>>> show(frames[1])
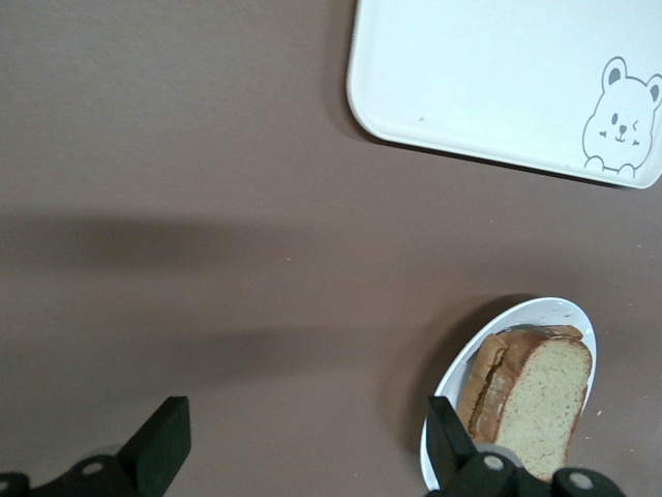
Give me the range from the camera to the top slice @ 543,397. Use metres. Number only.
0.333
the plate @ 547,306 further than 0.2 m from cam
yep
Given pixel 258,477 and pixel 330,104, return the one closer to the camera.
pixel 330,104
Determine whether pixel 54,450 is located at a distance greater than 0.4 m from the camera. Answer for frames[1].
nope
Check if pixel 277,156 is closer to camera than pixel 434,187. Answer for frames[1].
yep
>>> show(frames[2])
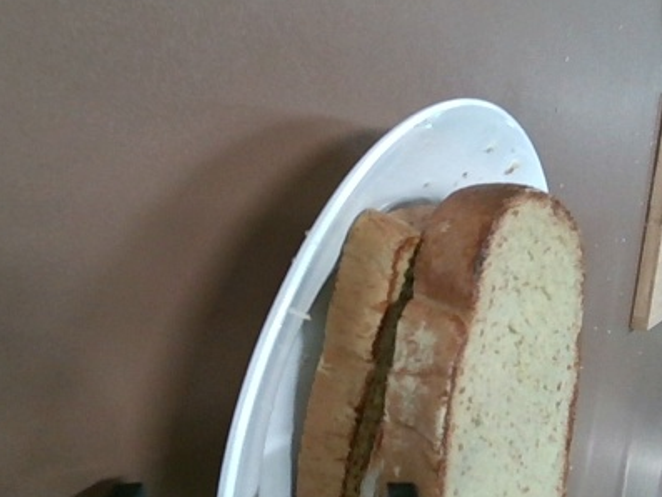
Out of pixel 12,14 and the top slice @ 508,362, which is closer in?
pixel 12,14
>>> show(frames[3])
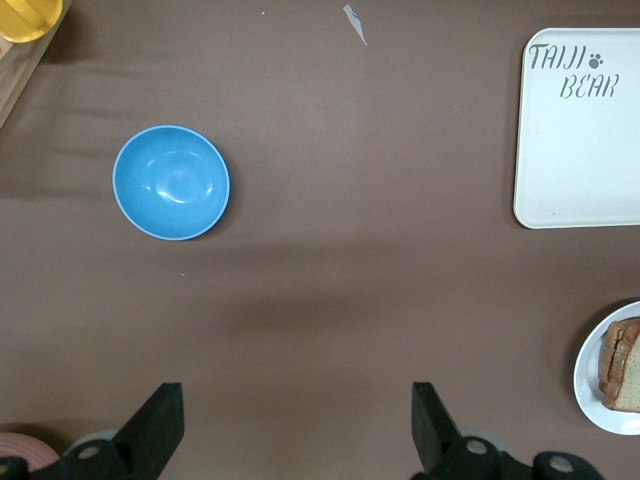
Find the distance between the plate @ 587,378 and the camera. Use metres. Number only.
0.593
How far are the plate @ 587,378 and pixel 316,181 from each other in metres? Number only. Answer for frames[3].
0.515
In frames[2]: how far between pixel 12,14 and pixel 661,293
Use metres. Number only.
0.712
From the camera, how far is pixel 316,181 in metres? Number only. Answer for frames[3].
0.517
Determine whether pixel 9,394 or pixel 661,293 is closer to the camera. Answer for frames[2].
pixel 9,394
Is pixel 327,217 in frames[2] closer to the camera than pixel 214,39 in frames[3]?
yep
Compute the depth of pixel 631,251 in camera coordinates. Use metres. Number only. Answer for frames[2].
0.606
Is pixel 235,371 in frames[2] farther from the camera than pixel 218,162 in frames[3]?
nope
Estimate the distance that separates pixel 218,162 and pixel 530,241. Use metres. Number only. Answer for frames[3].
0.446
